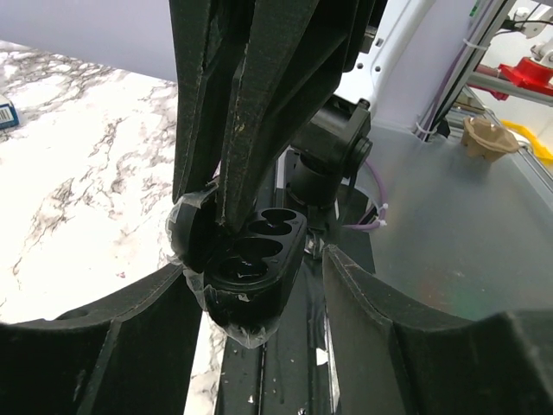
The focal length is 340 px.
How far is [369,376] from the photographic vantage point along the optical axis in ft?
0.244

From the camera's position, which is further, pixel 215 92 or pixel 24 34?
pixel 24 34

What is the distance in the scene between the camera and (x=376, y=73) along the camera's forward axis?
0.345m

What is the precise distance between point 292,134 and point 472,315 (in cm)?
37.5

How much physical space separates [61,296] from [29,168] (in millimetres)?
185

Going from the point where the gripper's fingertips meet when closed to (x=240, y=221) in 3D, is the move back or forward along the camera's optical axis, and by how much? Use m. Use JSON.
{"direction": "back", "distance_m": 0.032}

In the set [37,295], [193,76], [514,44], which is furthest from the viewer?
[514,44]

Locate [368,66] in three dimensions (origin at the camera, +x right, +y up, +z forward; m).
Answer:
(0.092, 0.150, 0.347)

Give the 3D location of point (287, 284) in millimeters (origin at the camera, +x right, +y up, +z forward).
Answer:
(3, -23, 106)

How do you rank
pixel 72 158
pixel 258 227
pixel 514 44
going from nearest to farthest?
1. pixel 258 227
2. pixel 72 158
3. pixel 514 44

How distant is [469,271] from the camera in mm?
441

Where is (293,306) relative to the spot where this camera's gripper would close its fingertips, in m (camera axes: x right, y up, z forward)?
(0.021, -0.078, 0.194)

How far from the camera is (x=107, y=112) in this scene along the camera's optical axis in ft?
1.635

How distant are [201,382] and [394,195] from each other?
38.2 cm

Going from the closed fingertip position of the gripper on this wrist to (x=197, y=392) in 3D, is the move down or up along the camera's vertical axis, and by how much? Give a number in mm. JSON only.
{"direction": "down", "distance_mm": 125}

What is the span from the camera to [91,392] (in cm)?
6.2

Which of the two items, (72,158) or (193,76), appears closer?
(193,76)

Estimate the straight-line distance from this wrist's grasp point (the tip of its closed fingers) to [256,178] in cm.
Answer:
4.7

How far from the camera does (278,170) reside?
503mm

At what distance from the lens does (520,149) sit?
759mm

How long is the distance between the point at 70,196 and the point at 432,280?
43.4 centimetres

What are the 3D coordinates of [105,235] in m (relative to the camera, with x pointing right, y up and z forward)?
(-0.180, -0.025, 0.349)

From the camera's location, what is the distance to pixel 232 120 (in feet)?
0.316

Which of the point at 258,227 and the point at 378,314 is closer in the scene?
the point at 378,314

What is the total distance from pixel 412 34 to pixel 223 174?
0.339 m

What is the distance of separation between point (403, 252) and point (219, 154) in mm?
378

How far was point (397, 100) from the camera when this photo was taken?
662 millimetres
